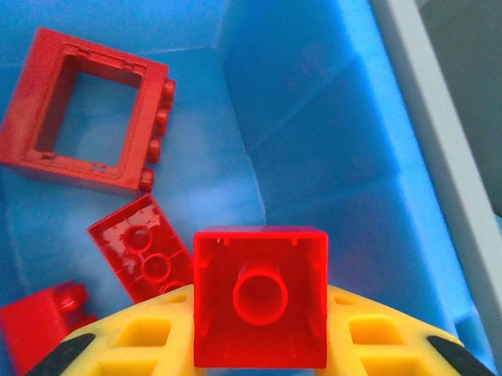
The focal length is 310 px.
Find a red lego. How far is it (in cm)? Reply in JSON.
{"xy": [260, 277], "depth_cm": 7.9}
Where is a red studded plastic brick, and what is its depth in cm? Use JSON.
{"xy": [136, 239], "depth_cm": 14.2}
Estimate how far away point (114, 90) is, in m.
0.17
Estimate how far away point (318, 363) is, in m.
0.06
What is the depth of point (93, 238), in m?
0.13
